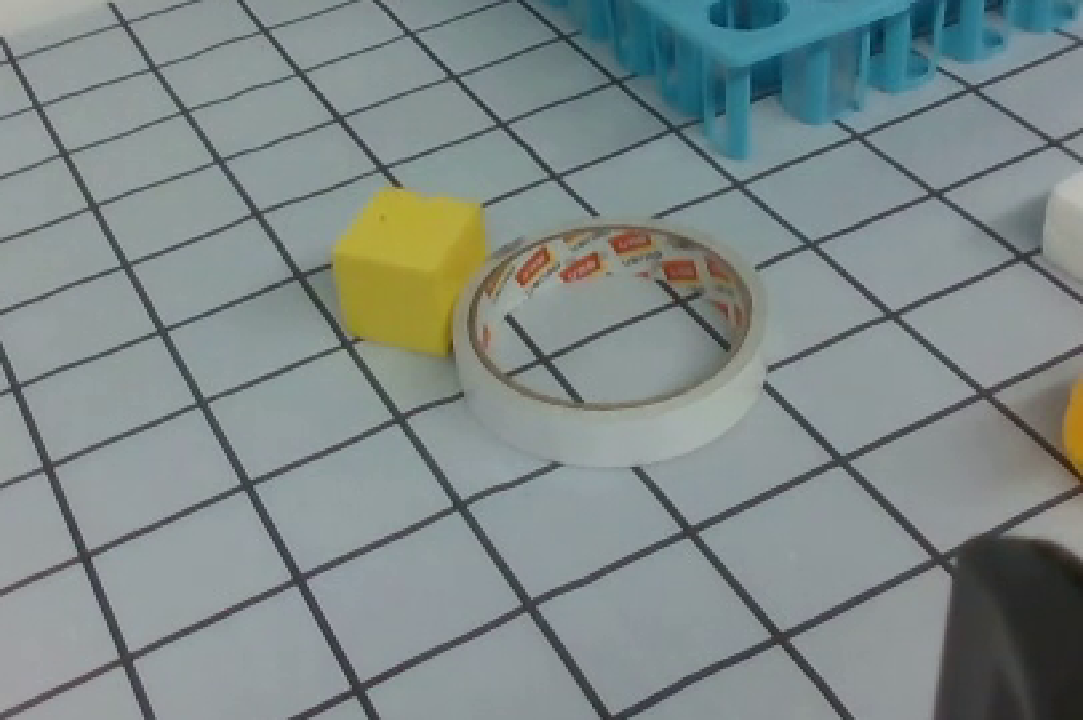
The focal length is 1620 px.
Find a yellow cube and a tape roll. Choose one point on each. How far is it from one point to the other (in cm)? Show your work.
Yellow cube: pixel (409, 252), depth: about 48.0 cm
Tape roll: pixel (598, 436), depth: about 44.5 cm
Gap in the image plane: about 7.3 cm
Depth gap = 48.0 - 44.5 = 3.5 cm
Distance = sqrt(gap in the image plane^2 + depth gap^2) = sqrt(7.3^2 + 3.5^2) = 8.1 cm
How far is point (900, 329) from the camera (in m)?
0.483
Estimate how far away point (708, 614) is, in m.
0.405
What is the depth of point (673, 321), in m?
0.497
